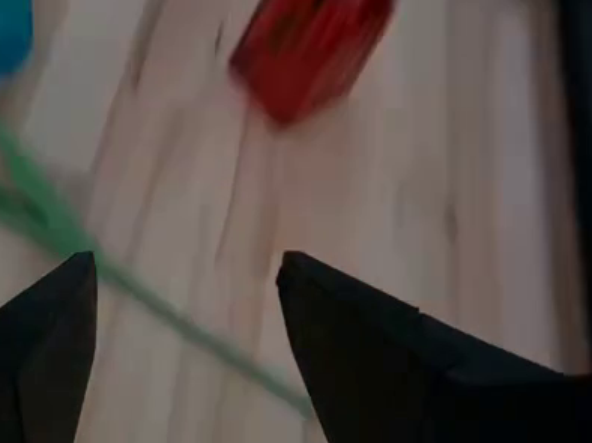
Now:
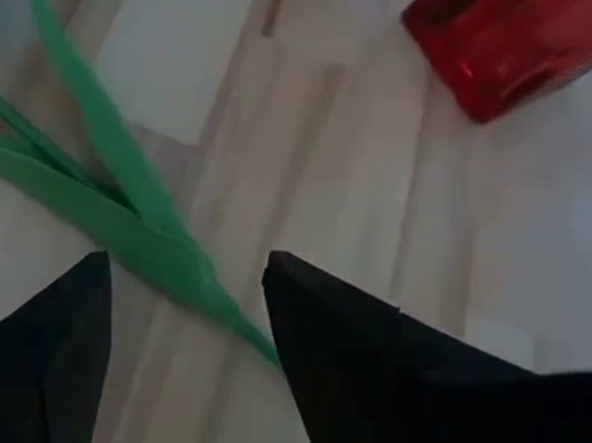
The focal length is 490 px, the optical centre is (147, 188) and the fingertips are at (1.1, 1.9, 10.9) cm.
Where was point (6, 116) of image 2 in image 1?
out of view
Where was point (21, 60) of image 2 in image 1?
out of view
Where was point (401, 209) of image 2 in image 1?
[227, 196]
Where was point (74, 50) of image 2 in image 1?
[5, 129]
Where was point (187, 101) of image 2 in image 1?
[81, 148]
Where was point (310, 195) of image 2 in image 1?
[165, 197]
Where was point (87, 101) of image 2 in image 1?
[12, 161]
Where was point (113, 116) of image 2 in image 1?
[29, 168]
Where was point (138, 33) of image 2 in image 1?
[47, 109]
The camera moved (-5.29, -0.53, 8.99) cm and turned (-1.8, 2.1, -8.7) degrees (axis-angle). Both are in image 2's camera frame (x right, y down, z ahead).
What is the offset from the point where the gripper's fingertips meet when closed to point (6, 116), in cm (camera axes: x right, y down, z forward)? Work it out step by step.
Same point in image 1: out of view, so can't triangulate
Depth by eye ≈ 14.6 cm
Right of the camera = (x - centre x) · depth / focal length = (6 - 147) · 14.6 / 490 = -4.2 cm
Down from the camera = (y - centre y) · depth / focal length = (116 - 188) · 14.6 / 490 = -2.1 cm
Offset = (right, down, depth) - fingertips = (-4.2, -2.1, 14.6) - (1.1, 1.9, 10.9) = (-5.3, -4.0, 3.7) cm
Would closing now pinch that exact spot? no
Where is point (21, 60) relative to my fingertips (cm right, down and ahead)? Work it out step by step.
Same point in image 1: out of view, so can't triangulate
Depth by eye ≈ 16.1 cm
Right of the camera = (x - centre x) · depth / focal length = (21 - 147) · 16.1 / 490 = -4.1 cm
Down from the camera = (y - centre y) · depth / focal length = (60 - 188) · 16.1 / 490 = -4.2 cm
Offset = (right, down, depth) - fingertips = (-4.1, -4.2, 16.1) - (1.1, 1.9, 10.9) = (-5.2, -6.1, 5.2) cm
Would closing now pinch that exact spot? no
